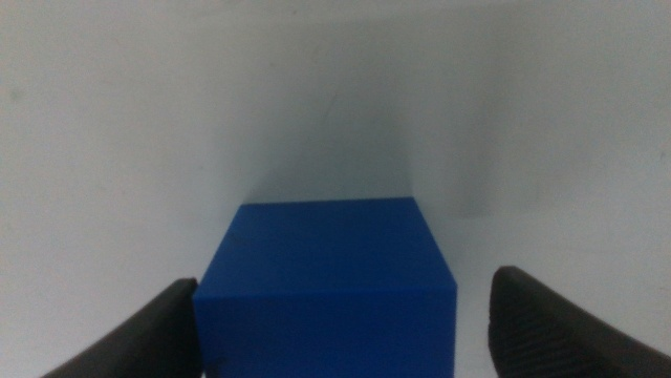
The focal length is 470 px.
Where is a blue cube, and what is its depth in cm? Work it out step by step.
Location: (325, 297)
Edge pixels: (198, 287), (455, 287)
Size in pixels = 455 - 198 = 257 px
Physical size ≈ 5.6 cm
Depth = focal length × physical size / size in pixels = 470 × 5.6 / 257 = 10.2 cm
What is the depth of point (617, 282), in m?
0.160
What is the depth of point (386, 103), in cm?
14.1
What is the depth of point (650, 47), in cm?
13.6
